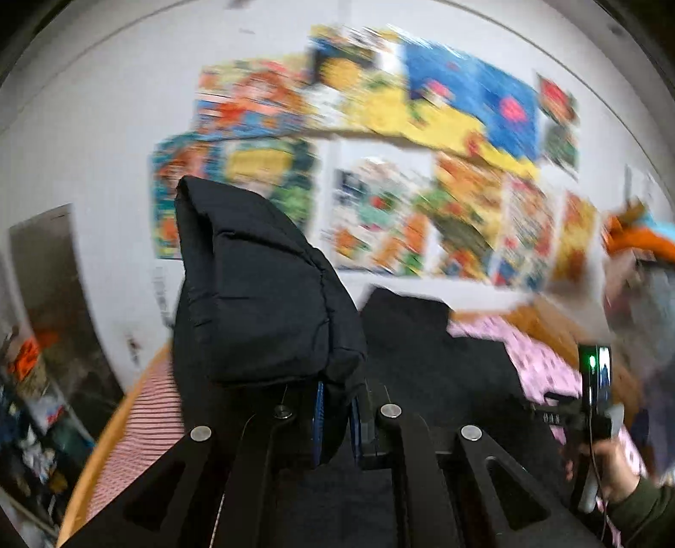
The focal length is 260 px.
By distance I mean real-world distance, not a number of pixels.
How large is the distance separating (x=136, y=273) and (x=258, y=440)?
36.44 inches

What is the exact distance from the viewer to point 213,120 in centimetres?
56.4

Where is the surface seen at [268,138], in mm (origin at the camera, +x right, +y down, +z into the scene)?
(-176, -353, 599)

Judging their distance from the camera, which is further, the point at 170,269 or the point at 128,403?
the point at 170,269

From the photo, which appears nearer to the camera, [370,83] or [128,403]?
[128,403]

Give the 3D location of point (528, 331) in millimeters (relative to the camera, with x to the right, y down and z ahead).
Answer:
(679, 190, 736)

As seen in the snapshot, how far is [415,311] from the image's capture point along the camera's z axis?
55.3cm

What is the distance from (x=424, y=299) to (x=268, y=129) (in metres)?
0.570

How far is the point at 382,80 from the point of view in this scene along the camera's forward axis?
54.6cm

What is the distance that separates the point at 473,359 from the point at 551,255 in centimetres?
63.5

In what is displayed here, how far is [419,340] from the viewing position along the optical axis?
1.702 feet

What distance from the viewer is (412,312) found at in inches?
21.57

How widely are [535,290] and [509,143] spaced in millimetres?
545

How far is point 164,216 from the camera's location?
646mm

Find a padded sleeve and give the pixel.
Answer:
[257, 294]

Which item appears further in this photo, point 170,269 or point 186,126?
point 170,269

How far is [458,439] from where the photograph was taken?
58mm

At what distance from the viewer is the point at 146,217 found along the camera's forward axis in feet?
2.104
